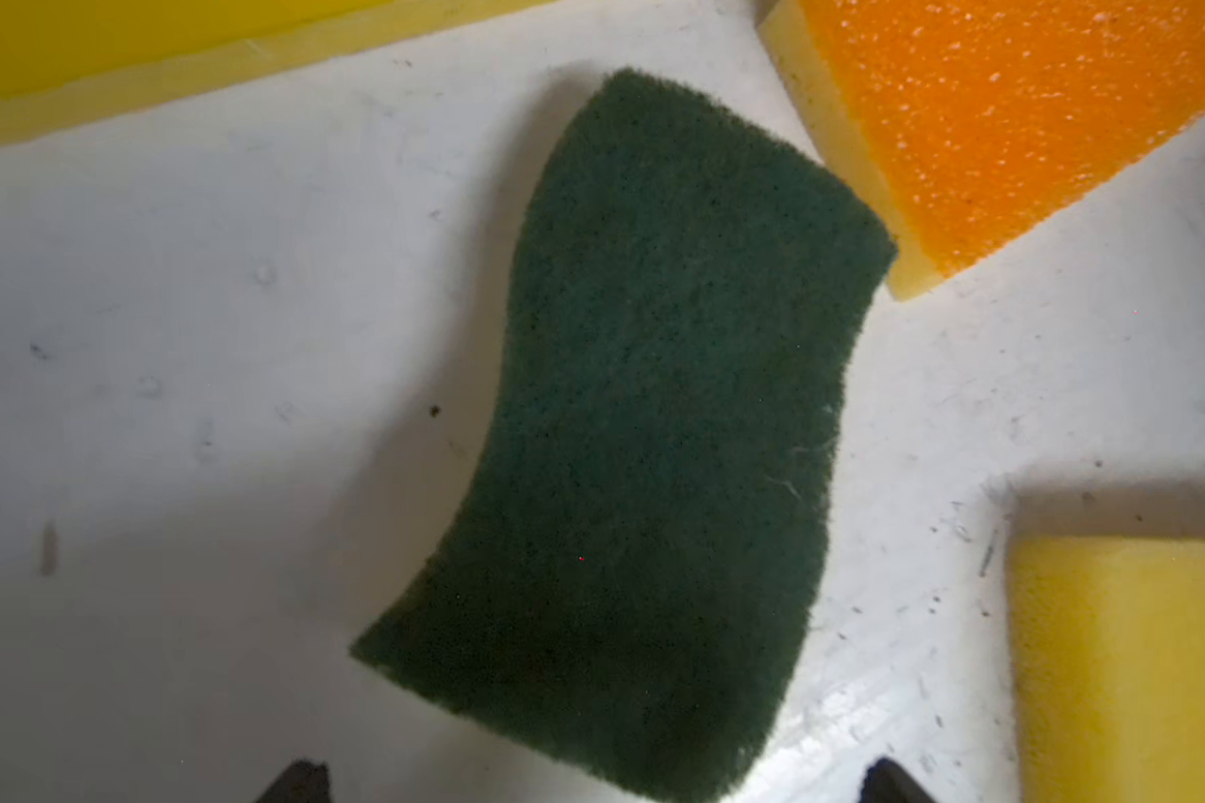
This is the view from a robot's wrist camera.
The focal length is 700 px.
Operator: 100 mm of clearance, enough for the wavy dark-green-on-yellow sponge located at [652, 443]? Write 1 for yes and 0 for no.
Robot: 1
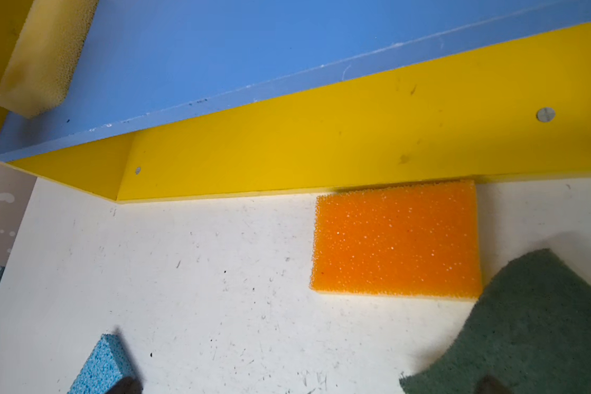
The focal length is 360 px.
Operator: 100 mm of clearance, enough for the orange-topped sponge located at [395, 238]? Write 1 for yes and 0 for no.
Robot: 1
